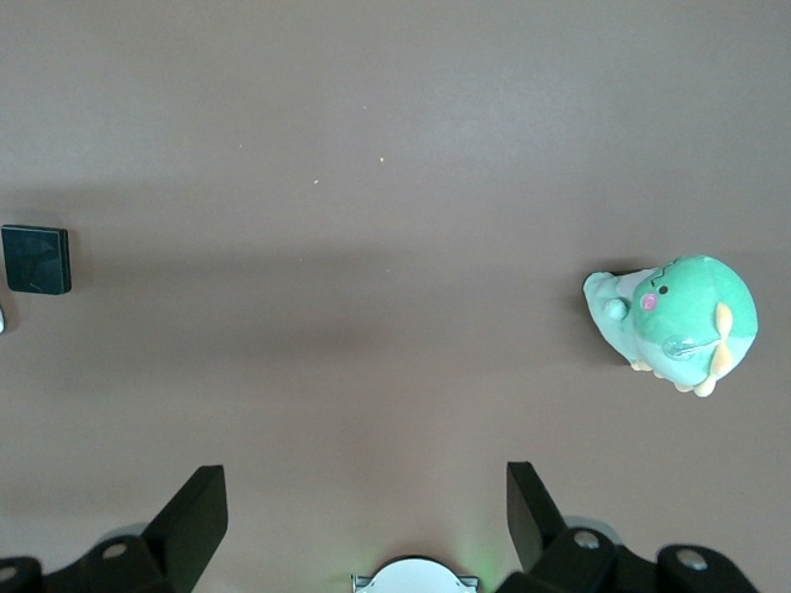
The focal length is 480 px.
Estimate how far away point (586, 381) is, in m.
0.62
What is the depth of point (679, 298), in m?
0.43
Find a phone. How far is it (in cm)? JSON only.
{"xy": [36, 260], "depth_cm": 59.6}
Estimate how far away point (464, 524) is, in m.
0.69
